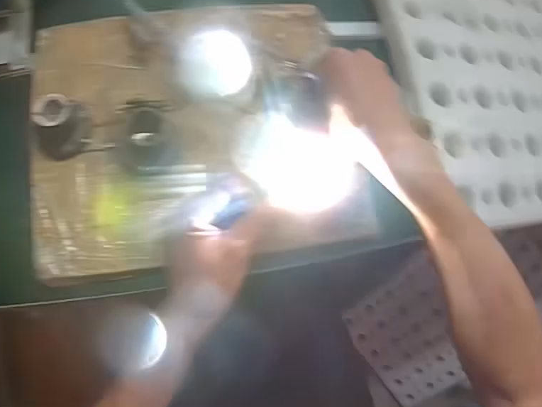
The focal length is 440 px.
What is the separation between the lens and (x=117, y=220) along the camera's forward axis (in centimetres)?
37.9

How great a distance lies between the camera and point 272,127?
0.431 m

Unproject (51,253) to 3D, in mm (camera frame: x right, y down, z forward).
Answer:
(-200, 48, 364)

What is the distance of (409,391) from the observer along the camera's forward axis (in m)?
1.133

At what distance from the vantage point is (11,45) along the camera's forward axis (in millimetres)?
397

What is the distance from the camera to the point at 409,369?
1119mm

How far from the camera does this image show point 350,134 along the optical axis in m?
0.465

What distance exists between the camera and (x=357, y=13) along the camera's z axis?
57.2 cm

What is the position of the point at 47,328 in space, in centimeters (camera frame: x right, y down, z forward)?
(-48.7, 28.5, 85.1)

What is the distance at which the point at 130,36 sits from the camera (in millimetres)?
410

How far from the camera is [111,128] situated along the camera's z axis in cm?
39.5

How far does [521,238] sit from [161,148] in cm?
88.7

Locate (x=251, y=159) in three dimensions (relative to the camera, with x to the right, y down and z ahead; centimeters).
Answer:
(-1.8, -4.3, 42.4)

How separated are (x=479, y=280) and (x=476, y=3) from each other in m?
0.433
